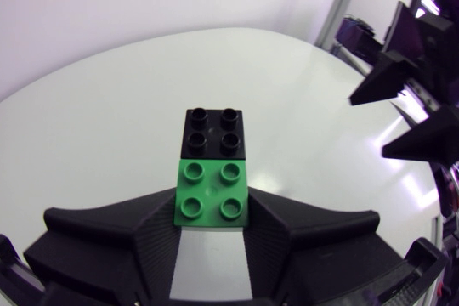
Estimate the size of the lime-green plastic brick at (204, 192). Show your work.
True span ≈ 3.3 cm
Edge pixels: (176, 192), (247, 192)
Span in pixels = 247 − 176 = 71 px
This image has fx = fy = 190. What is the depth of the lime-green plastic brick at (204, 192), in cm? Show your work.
Depth = focal length × true span ÷ span in pixels = 190 × 3.3 ÷ 71 = 8.8 cm
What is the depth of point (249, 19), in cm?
63.2
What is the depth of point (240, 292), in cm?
13.4
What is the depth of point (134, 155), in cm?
20.9
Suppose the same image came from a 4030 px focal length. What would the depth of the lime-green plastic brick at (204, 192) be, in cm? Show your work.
Depth = focal length × true span ÷ span in pixels = 4030 × 3.3 ÷ 71 = 187.3 cm
